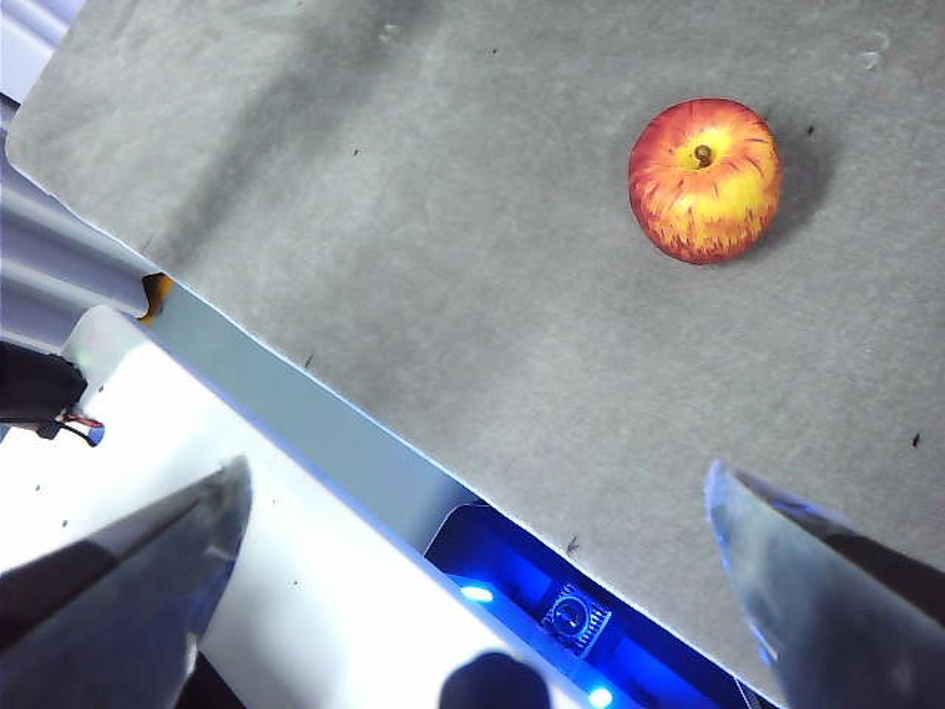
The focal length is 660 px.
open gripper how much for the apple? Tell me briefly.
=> 6.7 centimeters, roughly.
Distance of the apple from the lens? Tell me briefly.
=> The apple sits about 29.7 centimeters away.
